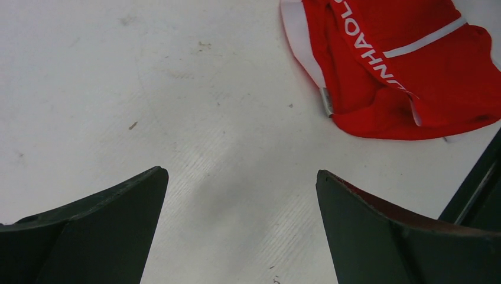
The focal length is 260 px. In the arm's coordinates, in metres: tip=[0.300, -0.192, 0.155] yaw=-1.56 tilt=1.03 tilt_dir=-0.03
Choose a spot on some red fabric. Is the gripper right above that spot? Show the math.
Red fabric: pixel (444, 80)
Going straight down, the gripper lands at: (236, 178)
Offset right in the image ≈ 0.254 m
Offset up in the image ≈ 0.122 m
Image right, in the arm's axes = (cos(yaw), sin(yaw)) = (cos(-1.56), sin(-1.56)) = (0.011, -1.000)
Image up, in the arm's axes = (-sin(yaw), cos(yaw)) = (1.000, 0.011)
Move = offset right · image right + offset up · image up = 0.254 · (0.011, -1.000) + 0.122 · (1.000, 0.011) = (0.125, -0.253) m
Goal = tip + move = (0.300, -0.192) + (0.125, -0.253) = (0.425, -0.445) m
Length of the move = √(0.125² + (-0.253)²) = 0.282 m
Lined up (within 0.02 m)? 0.282 ≥ 0.02, so no
